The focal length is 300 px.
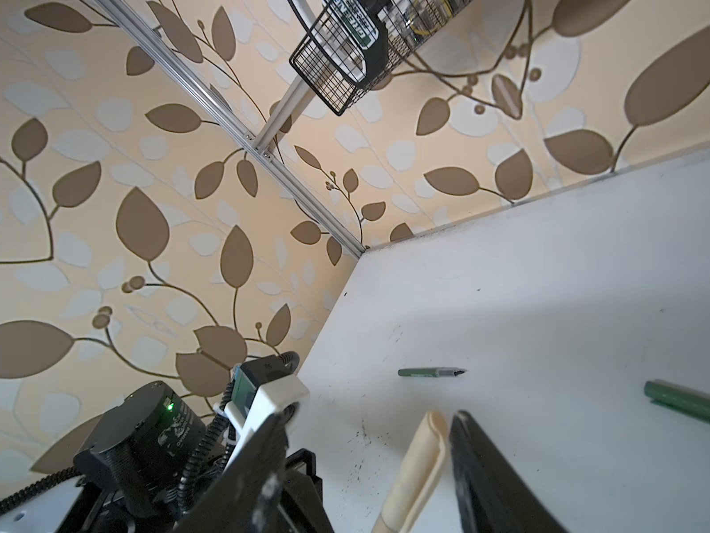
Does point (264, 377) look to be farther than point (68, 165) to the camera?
No

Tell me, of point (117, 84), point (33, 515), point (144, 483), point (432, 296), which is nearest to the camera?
point (144, 483)

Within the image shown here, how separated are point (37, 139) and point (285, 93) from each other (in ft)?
1.607

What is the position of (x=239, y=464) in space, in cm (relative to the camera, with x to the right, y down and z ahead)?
(-2.7, 4.3, 7.1)

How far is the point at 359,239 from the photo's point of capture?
0.960 metres

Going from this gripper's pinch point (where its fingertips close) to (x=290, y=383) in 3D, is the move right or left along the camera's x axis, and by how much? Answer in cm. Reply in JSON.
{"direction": "left", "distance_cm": 4.6}

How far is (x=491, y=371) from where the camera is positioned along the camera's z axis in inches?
15.13

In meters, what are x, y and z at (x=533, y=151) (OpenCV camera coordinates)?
(0.302, -0.183, 0.488)

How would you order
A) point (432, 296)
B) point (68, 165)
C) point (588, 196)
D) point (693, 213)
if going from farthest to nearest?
point (68, 165), point (432, 296), point (588, 196), point (693, 213)

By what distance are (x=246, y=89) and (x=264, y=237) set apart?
0.344 metres

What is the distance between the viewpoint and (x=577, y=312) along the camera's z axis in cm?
34.8

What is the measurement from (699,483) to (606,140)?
0.407 meters

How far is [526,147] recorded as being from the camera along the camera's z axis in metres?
0.488

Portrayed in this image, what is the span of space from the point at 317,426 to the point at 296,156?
2.004 feet

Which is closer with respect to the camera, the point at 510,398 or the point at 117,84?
the point at 510,398

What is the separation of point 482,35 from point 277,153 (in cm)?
58.2

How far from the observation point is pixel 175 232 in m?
0.721

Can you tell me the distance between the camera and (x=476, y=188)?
599 mm

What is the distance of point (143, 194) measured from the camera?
69.6 centimetres

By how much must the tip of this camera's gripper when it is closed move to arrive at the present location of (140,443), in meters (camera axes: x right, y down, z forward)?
(-0.154, 0.068, 0.124)

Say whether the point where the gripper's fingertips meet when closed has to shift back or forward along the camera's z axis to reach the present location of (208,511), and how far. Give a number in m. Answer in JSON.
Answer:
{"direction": "back", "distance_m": 0.035}

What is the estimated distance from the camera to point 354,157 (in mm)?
700

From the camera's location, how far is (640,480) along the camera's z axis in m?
0.234

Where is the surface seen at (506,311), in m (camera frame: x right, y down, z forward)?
(0.220, 0.060, 0.421)

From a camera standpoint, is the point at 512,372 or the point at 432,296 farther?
the point at 432,296

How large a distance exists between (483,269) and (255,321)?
57.8 cm

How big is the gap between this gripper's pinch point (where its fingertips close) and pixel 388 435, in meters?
0.400
